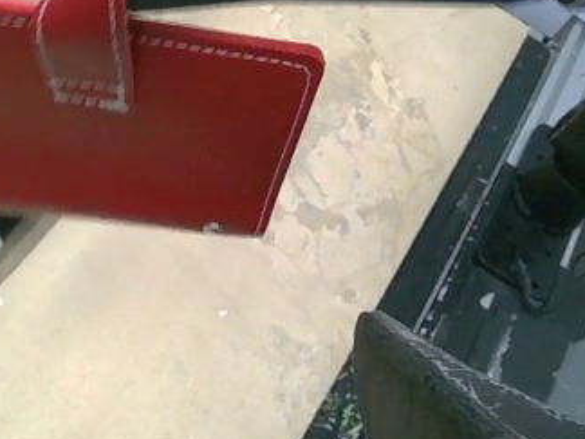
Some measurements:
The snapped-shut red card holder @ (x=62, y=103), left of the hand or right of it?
left
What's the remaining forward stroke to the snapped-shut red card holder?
about 4.6 cm
